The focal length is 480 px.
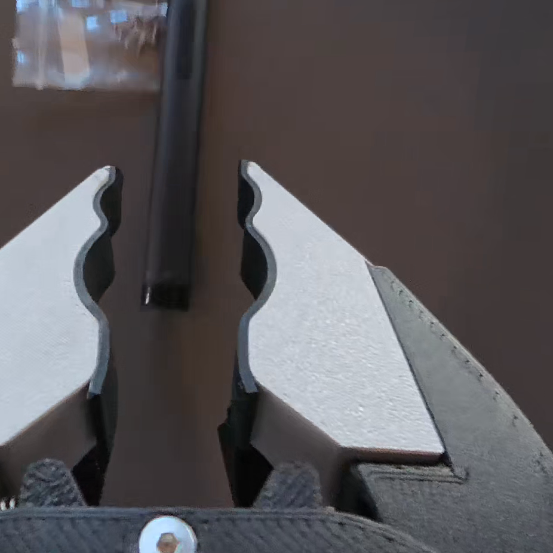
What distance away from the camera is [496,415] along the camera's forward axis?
0.077m

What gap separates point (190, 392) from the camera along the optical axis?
0.168 metres

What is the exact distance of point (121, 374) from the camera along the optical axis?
164mm

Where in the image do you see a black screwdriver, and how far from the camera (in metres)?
(183, 111), 0.162 metres

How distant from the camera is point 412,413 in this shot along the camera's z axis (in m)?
0.075

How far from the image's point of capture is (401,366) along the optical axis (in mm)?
82

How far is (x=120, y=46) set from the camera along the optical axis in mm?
172

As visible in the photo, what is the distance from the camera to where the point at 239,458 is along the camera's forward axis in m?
0.167

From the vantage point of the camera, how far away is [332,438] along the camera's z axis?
7.0 centimetres
